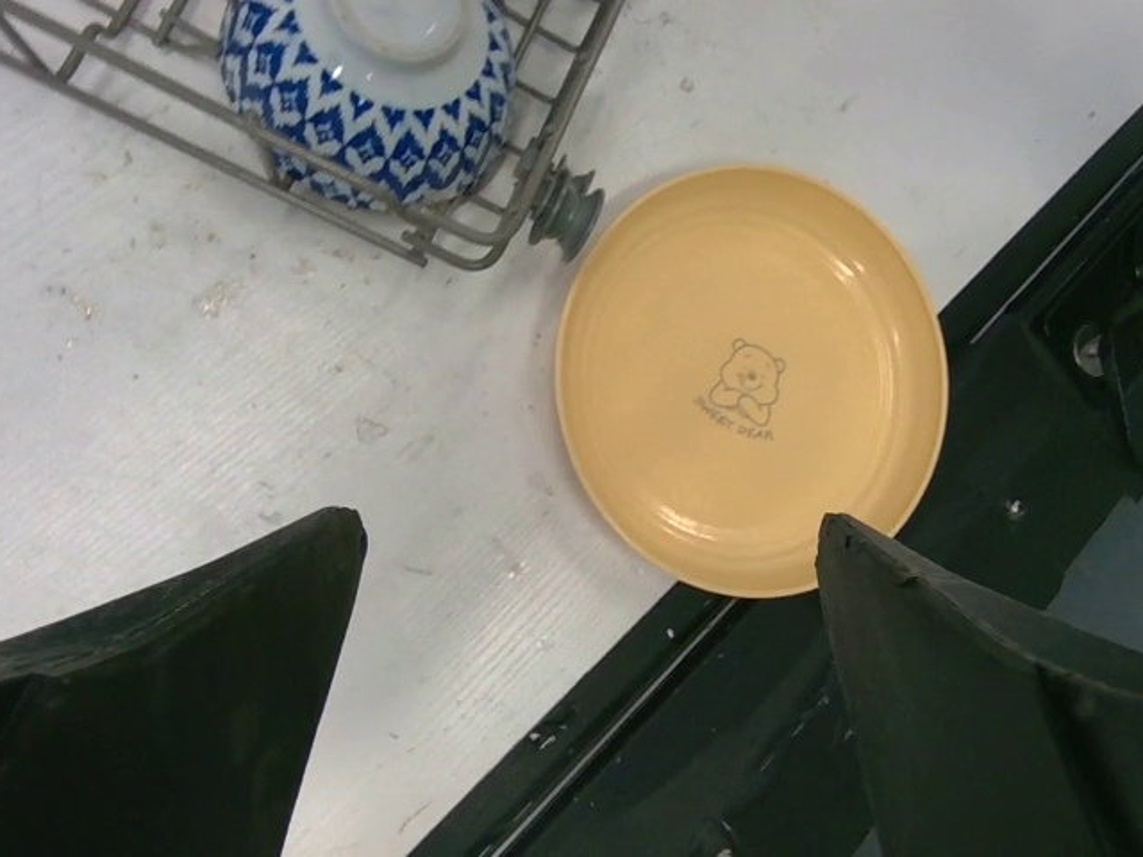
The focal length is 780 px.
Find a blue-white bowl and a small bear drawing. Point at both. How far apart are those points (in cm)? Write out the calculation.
Blue-white bowl: pixel (374, 79), depth ≈ 27.2 cm
Small bear drawing: pixel (747, 391), depth ≈ 37.8 cm
Difference in the image plane ≈ 18.3 cm
Depth difference = 37.8 - 27.2 = 10.6 cm
Distance = sqrt(difference in the image plane^2 + depth difference^2) = sqrt(18.3^2 + 10.6^2) = 21.1 cm
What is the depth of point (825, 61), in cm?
40.3
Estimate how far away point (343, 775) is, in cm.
32.1
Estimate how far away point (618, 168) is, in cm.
36.7
